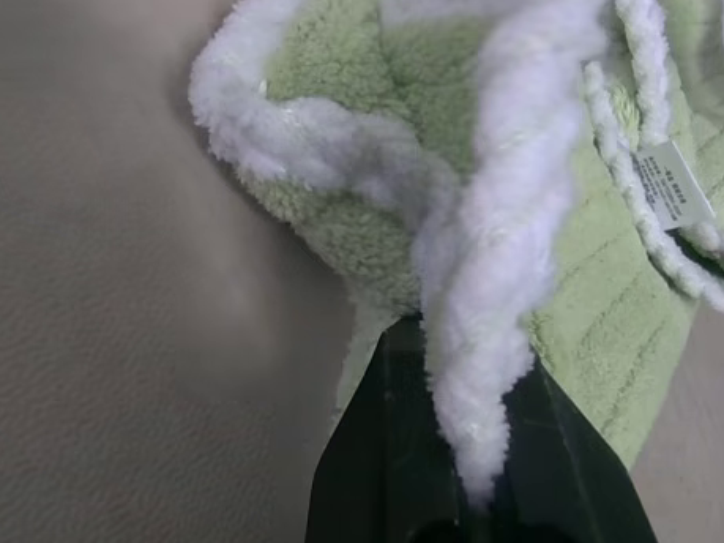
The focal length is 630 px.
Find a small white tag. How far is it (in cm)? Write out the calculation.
Pixel: (680, 204)
Edge pixels: (648, 145), (691, 224)
Apparent span = √((691 - 648)² + (224 - 145)²) = 90 px
Physical span ≈ 2.2 cm
Distance = focal length · physical span / apparent span = 630 · 2.2 / 90 = 15.4 cm
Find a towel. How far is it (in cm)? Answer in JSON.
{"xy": [477, 231], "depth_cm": 6.3}
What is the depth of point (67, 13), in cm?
8.1
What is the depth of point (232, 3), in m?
0.099
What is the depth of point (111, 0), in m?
0.086
